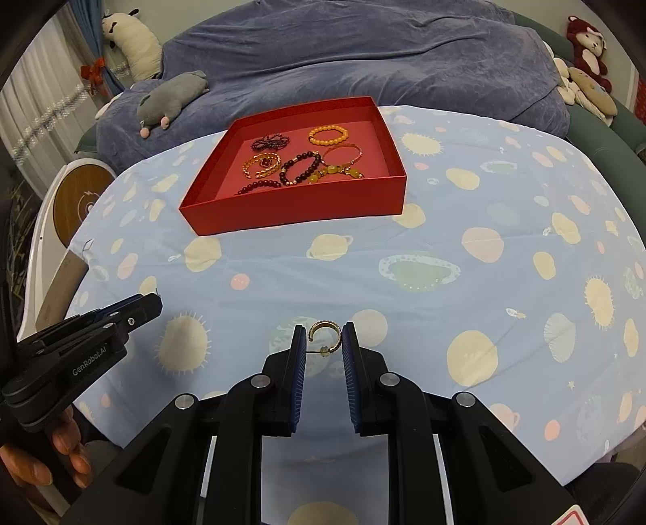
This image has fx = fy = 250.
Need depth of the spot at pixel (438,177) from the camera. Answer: 27.0 centimeters
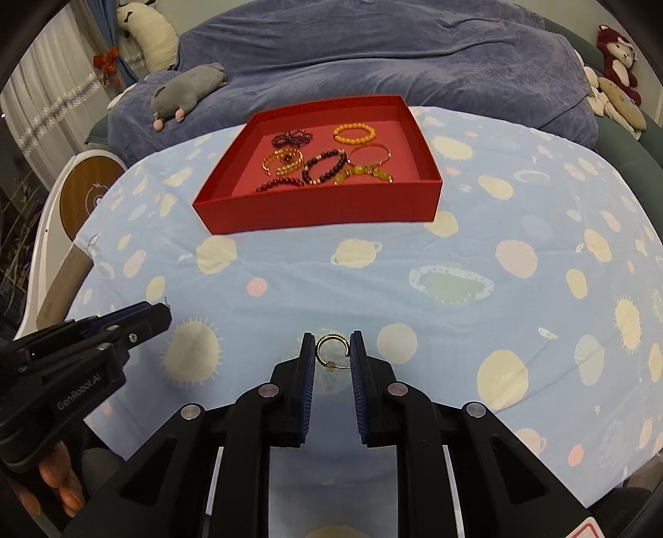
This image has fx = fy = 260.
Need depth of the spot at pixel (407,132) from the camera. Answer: 30.0 centimeters
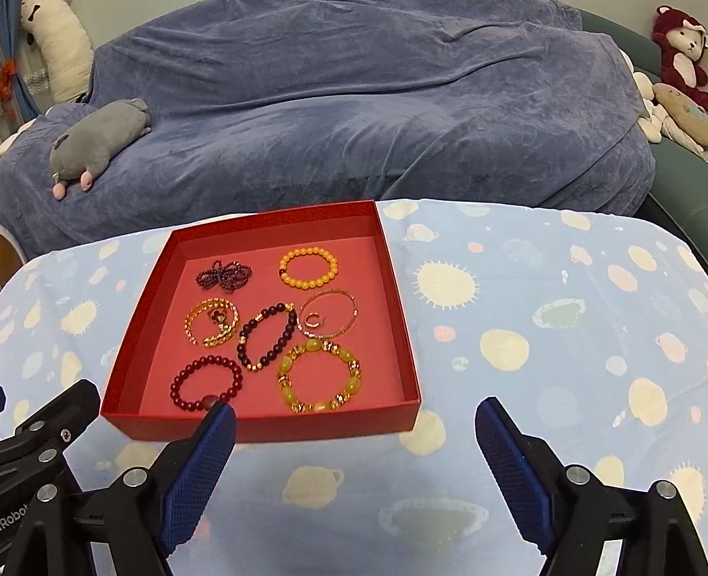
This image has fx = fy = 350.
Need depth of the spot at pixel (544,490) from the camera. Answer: 6.3 centimeters
